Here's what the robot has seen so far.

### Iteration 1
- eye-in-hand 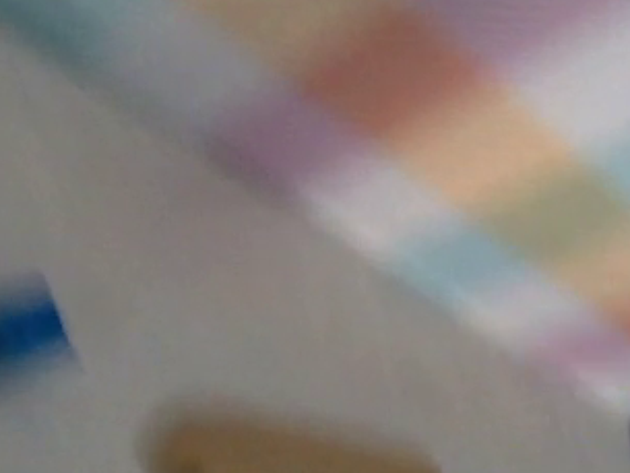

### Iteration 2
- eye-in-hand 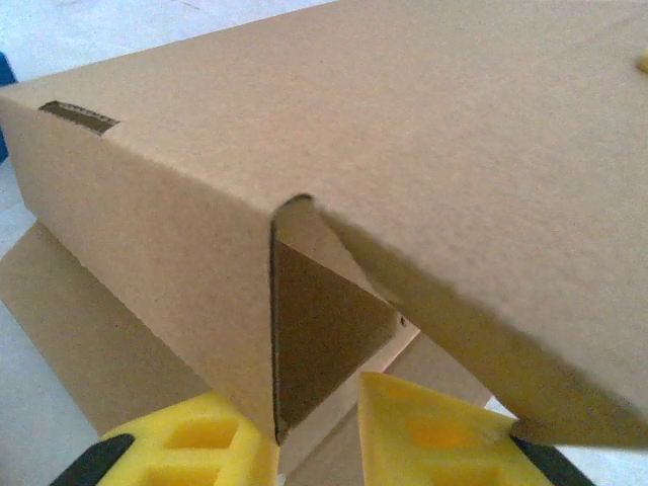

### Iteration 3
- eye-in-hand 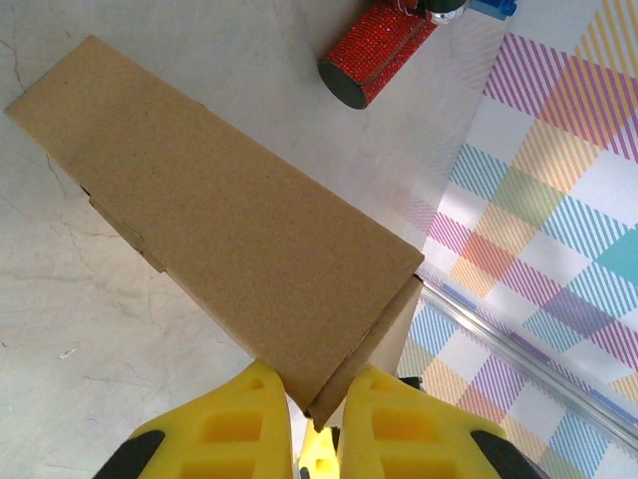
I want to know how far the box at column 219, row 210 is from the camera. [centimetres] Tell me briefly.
Depth: 10.2 centimetres.

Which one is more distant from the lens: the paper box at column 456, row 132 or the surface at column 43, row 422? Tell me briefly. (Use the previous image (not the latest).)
The surface at column 43, row 422, it's more distant.

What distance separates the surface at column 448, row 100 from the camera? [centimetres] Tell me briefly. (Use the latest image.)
Roughly 45.0 centimetres.

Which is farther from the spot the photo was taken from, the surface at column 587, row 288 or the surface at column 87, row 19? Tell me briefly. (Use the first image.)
The surface at column 587, row 288, I'd say.

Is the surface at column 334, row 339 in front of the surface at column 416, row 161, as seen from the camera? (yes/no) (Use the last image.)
yes

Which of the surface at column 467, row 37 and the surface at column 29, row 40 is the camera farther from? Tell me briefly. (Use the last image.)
I'd go with the surface at column 467, row 37.

